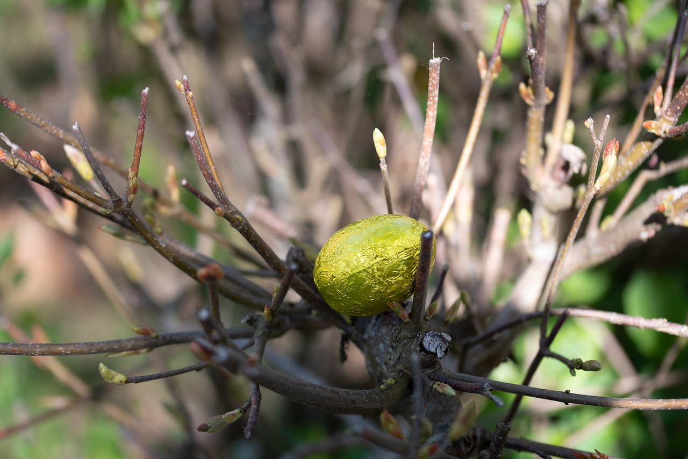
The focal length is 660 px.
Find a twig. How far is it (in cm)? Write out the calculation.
Position in the image: (575, 224)
Edges: (540, 340), (608, 115)
Size in the image = √((608 - 540)² + (340 - 115)²) = 235 px
Physical size ≈ 7.1 cm
Distance = focal length × physical size / size in the image = 660 × 7.1 / 235 = 19.9 cm
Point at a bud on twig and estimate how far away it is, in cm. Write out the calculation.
Position in the image: (607, 164)
Edges: (596, 193), (616, 139)
Size in the image = √((616 - 596)² + (193 - 139)²) = 58 px
Physical size ≈ 1.7 cm
Distance = focal length × physical size / size in the image = 660 × 1.7 / 58 = 19.3 cm
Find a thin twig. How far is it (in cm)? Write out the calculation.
Position in the image: (427, 135)
Edges: (415, 218), (437, 57)
Size in the image = √((437 - 415)² + (218 - 57)²) = 162 px
Physical size ≈ 5.6 cm
Distance = focal length × physical size / size in the image = 660 × 5.6 / 162 = 22.8 cm
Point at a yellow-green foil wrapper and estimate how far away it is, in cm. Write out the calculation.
Position in the image: (370, 264)
Edges: (322, 296), (424, 225)
Size in the image = √((424 - 322)² + (296 - 225)²) = 124 px
Physical size ≈ 3.9 cm
Distance = focal length × physical size / size in the image = 660 × 3.9 / 124 = 20.8 cm
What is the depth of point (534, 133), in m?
0.25
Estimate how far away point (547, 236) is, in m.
0.27
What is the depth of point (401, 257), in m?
0.20
